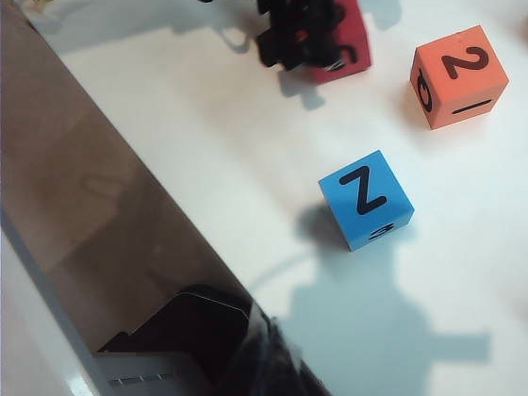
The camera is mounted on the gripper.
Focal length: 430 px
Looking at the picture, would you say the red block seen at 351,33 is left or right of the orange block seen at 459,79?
Left.

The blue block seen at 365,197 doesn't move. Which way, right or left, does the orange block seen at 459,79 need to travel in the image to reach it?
Left.

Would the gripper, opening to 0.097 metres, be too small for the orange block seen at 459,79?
No.

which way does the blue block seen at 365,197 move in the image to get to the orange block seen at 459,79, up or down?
Up.

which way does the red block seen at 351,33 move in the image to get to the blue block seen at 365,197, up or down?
Down.

